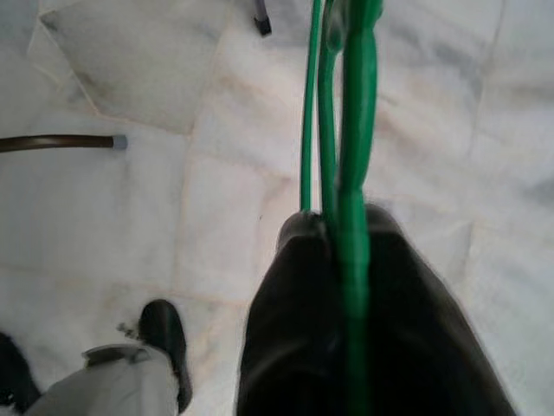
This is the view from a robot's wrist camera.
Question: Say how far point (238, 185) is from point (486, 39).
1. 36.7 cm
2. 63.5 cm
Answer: 2.

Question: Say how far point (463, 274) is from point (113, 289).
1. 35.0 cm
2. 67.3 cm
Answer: 2.

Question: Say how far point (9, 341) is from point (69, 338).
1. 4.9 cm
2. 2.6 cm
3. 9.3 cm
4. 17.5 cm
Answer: 3.

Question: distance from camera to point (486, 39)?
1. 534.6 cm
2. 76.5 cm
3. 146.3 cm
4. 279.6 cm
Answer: 2.

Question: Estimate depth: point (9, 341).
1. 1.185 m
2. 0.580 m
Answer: 2.

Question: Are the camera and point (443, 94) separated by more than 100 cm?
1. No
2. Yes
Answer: 1.

